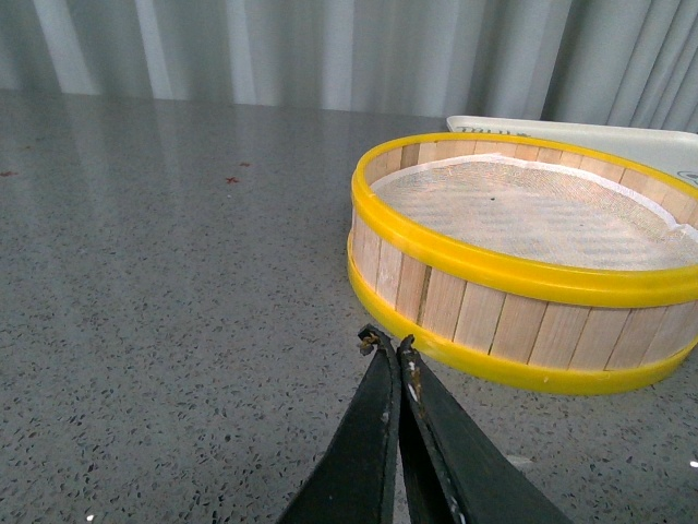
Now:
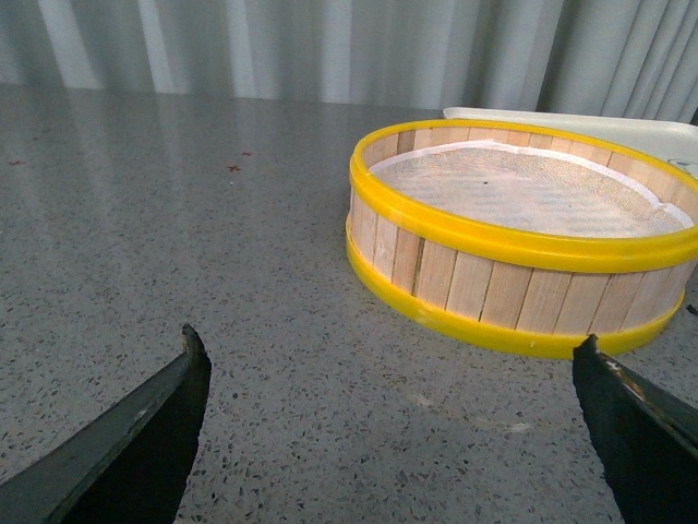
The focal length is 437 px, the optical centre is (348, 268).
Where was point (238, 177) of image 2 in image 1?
[236, 189]
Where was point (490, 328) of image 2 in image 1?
[500, 361]
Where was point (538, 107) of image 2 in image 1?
[544, 114]
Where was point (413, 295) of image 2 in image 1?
[419, 324]
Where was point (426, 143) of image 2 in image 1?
[431, 157]
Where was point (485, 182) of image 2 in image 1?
[492, 199]
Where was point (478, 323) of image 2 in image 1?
[487, 357]
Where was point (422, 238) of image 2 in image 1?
[429, 266]
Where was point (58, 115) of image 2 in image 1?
[54, 121]
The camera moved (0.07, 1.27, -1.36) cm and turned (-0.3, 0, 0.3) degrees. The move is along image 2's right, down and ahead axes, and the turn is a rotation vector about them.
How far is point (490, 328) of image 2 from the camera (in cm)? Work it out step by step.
In image 1: (500, 361)
Lens distortion: small
Without the rotation = (500, 361) rotated by (0.3, 0, -0.3) degrees = (500, 358)
Shift in y = 358 - 328 = 30 px
Pixels from centre = 358 - 268 = 90 px
Depth = (focal length · move down - pixels from centre · move ahead) / shift = (437 · 1.27 - 90 · (-1.36)) / 30 = (554.99 - (-122.4)) / 30 = 677.39 / 30 = 22.6 cm
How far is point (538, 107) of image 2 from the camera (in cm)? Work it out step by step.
In image 1: (544, 114)
Lens distortion: small
Without the rotation = (544, 114) rotated by (0.3, 0, -0.3) degrees = (544, 110)
Shift in x = 544 - 538 = 6 px, too small to triangulate
Depth ≈ 74.3 cm
